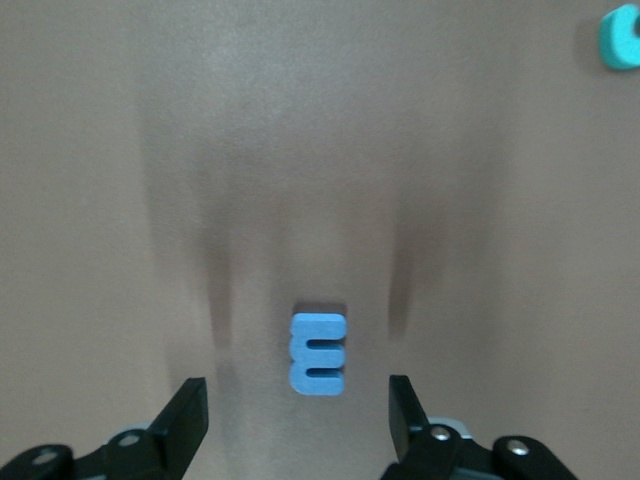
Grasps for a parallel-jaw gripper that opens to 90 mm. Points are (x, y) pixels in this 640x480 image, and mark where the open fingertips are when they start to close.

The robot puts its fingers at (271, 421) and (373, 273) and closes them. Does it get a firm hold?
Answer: Yes

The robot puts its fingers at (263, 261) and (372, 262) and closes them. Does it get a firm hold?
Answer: No

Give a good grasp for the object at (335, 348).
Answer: [[264, 351], [368, 352]]

